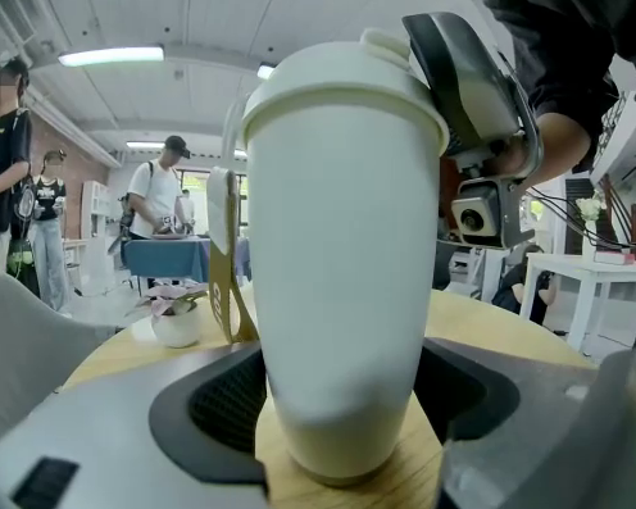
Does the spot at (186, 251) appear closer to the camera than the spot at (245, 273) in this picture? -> Yes.
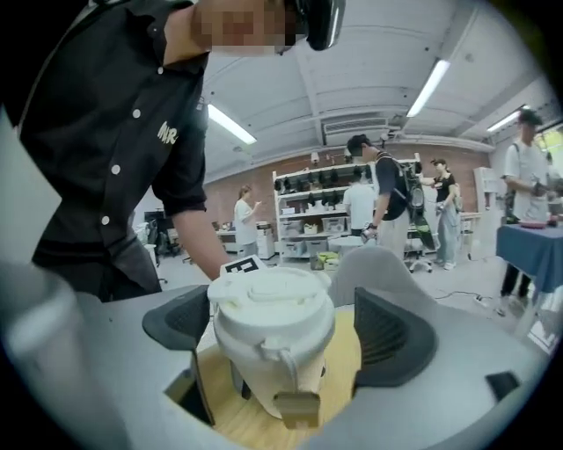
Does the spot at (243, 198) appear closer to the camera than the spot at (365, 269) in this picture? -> No.
